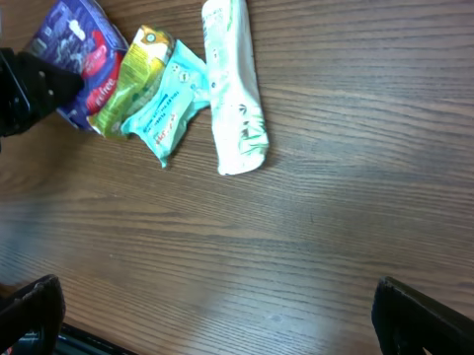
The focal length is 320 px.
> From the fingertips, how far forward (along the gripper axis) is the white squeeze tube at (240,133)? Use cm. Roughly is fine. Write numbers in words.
twenty-four centimetres
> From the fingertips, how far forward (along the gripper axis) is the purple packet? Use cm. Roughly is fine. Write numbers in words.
thirty-three centimetres
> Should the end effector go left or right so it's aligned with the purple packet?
left
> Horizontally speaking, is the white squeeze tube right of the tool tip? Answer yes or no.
yes
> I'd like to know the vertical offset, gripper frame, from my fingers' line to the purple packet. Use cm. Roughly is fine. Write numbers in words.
six centimetres up
